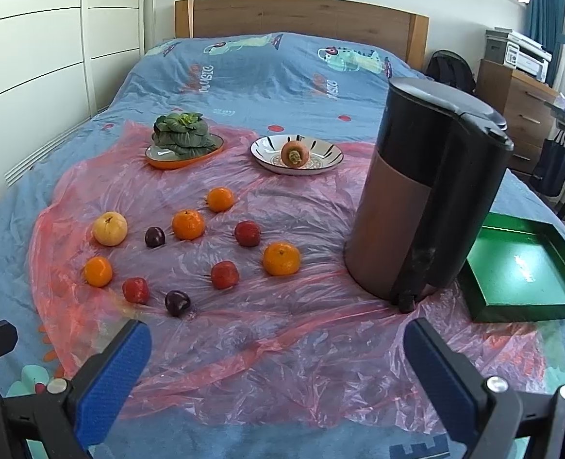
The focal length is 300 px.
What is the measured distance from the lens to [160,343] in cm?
27.1

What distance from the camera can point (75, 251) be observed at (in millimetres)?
344

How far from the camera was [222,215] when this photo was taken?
44.0 cm

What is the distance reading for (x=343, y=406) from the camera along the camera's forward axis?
229 mm

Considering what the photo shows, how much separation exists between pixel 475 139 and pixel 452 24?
1.978m

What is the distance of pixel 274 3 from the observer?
1.403 metres

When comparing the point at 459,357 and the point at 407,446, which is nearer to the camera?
the point at 459,357

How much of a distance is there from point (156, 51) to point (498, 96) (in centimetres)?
195.5

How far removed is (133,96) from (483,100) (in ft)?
6.607

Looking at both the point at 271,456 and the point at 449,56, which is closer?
the point at 271,456

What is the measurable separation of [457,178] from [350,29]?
5.658ft

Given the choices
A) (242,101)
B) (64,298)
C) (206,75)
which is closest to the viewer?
(64,298)

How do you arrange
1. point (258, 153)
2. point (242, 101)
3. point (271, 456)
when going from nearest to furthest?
point (271, 456)
point (258, 153)
point (242, 101)

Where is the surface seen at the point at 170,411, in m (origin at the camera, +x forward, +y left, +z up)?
(0.215, 0.098, -0.160)

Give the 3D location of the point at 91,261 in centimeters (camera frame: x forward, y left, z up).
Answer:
(32.5, 24.4, -4.0)

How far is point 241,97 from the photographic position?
1016 millimetres

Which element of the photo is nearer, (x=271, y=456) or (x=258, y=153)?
(x=271, y=456)

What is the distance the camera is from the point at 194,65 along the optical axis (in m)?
1.134

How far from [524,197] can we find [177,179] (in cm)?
80.9

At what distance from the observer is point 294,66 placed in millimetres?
1116

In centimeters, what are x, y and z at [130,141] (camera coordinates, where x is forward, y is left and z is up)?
(64.7, 37.2, 21.8)

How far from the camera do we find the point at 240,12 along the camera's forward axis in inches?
56.92

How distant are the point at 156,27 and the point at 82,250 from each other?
1.909 meters
